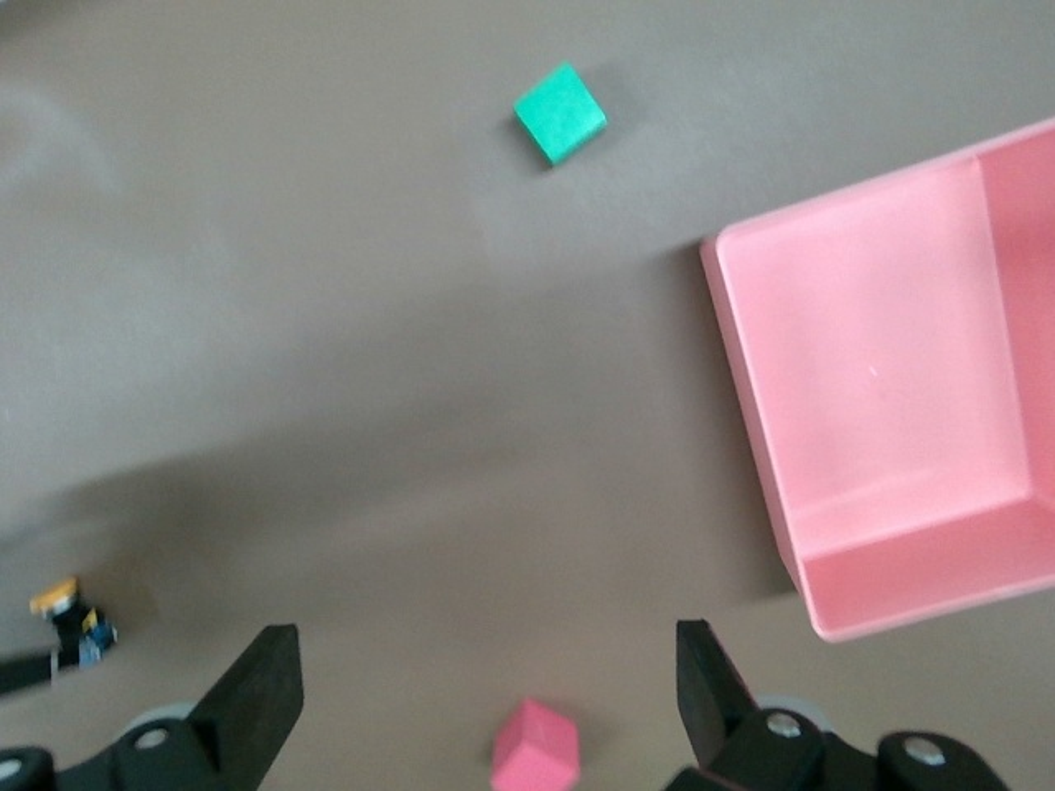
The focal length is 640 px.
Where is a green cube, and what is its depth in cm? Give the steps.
Location: (557, 111)
Endpoints: (539, 84), (582, 144)
Apparent size = √((582 − 539)² + (144 − 84)²) = 74 px
True size ≈ 5.2 cm
Distance = focal length × true size / apparent size = 640 × 5.2 / 74 = 45.0 cm
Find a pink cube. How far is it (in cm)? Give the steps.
Location: (536, 742)
Endpoints: (495, 744), (577, 744)
Apparent size = 577 − 495 = 82 px
True size ≈ 8.1 cm
Distance = focal length × true size / apparent size = 640 × 8.1 / 82 = 63.2 cm
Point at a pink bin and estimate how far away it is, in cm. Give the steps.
Location: (884, 305)
Endpoints: (876, 180), (985, 600)
Apparent size = √((985 − 876)² + (600 − 180)²) = 434 px
True size ≈ 32.9 cm
Distance = focal length × true size / apparent size = 640 × 32.9 / 434 = 48.5 cm
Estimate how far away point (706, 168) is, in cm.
49.9
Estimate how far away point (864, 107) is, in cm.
48.1
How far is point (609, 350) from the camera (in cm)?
53.9
